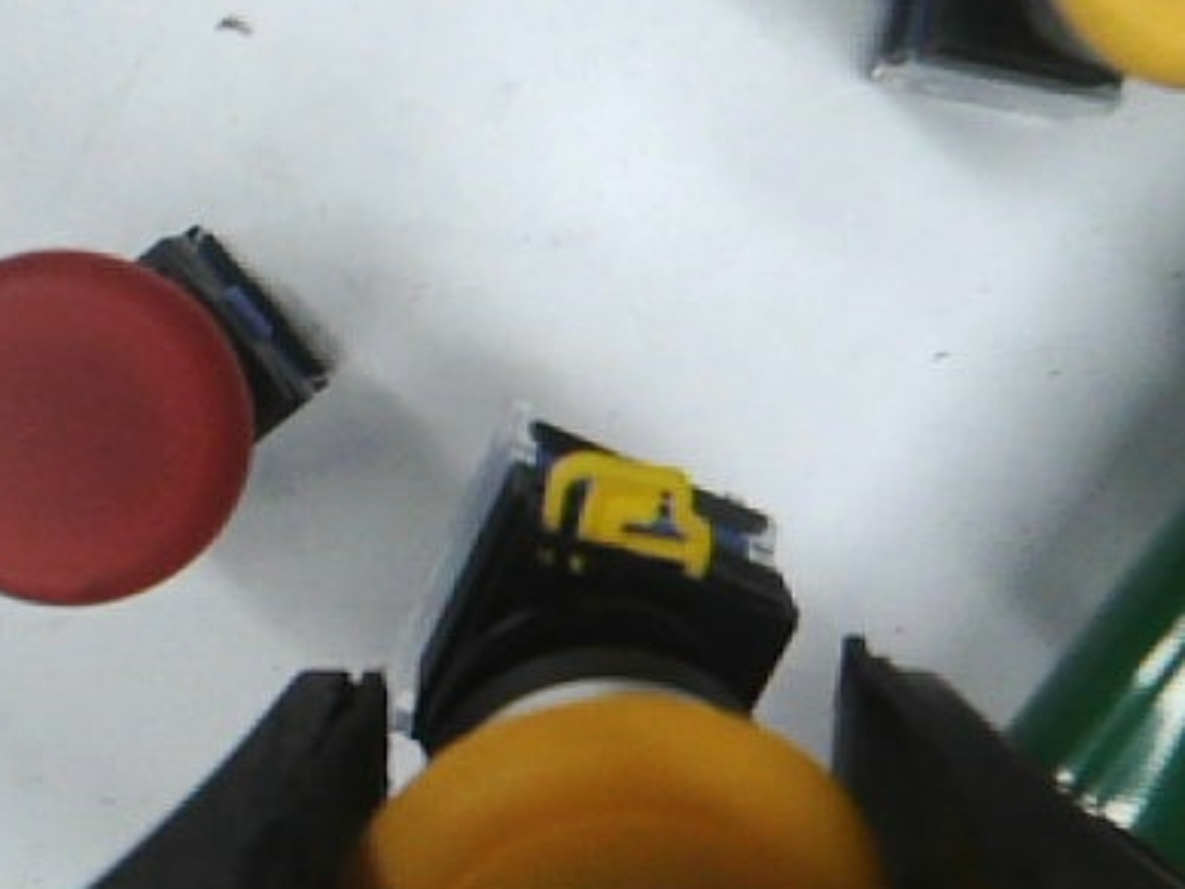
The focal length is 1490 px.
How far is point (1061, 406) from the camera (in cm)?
25.0
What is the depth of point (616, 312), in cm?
24.1
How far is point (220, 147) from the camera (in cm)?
23.0
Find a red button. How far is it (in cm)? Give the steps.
Pixel: (65, 421)
Edge pixels: (67, 254), (67, 604)
Size in pixels = 604 - 254 = 350 px
Physical size ≈ 3.8 cm
Depth = focal length · physical size / size in pixels = 1490 · 3.8 / 350 = 16.2 cm
